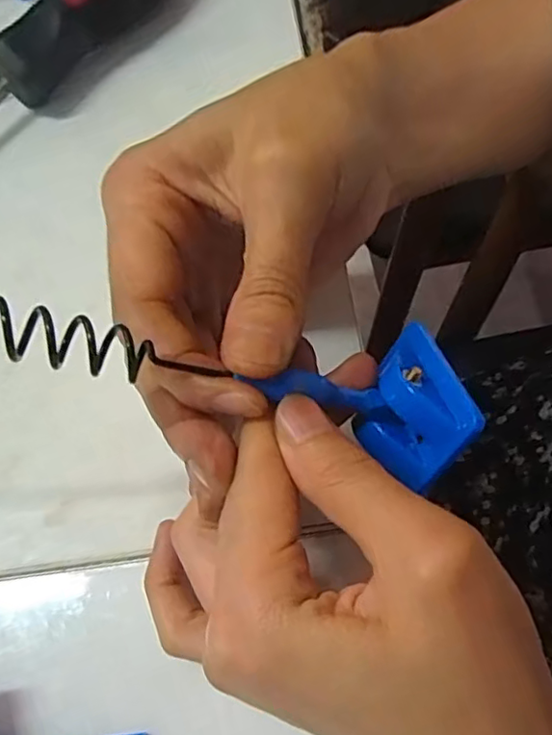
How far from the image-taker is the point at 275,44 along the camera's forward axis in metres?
0.30

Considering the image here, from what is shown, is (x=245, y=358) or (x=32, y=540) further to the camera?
(x=32, y=540)

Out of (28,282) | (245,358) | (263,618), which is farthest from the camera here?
(28,282)

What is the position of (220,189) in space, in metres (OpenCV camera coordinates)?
(-0.015, -0.043, 0.178)

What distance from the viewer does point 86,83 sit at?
28.7 cm

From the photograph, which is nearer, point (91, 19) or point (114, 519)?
point (114, 519)

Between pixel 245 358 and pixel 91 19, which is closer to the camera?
pixel 245 358

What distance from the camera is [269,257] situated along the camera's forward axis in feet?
0.53

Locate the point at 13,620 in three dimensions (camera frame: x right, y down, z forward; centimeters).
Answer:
(-8.6, 8.4, 18.1)

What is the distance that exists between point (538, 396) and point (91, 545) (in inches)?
13.78

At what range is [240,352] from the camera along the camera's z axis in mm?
149

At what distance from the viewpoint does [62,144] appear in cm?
27.7

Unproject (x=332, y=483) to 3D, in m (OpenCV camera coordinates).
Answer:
(0.013, 0.028, 0.132)

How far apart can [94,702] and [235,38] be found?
275 mm

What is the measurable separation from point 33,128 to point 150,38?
0.07m

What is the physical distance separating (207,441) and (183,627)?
0.209 ft

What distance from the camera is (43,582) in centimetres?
18.7

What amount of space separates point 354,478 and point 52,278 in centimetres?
16.3

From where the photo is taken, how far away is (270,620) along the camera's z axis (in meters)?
0.12

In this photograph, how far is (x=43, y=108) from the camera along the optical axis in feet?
0.92

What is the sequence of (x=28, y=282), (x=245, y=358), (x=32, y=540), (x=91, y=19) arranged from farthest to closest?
(x=91, y=19) → (x=28, y=282) → (x=32, y=540) → (x=245, y=358)

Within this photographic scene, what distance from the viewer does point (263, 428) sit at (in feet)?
0.49
